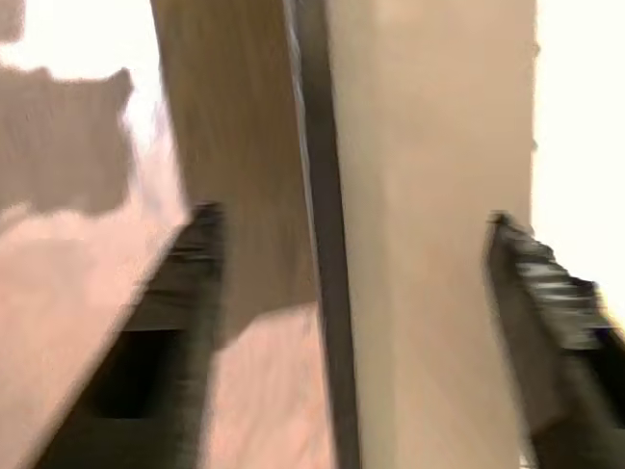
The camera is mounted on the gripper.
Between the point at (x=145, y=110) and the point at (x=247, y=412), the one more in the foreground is the point at (x=145, y=110).
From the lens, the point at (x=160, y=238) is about 54.4 centimetres away.
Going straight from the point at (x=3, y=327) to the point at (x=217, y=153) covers 23.8 centimetres.
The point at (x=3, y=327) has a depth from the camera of 53.2 centimetres.
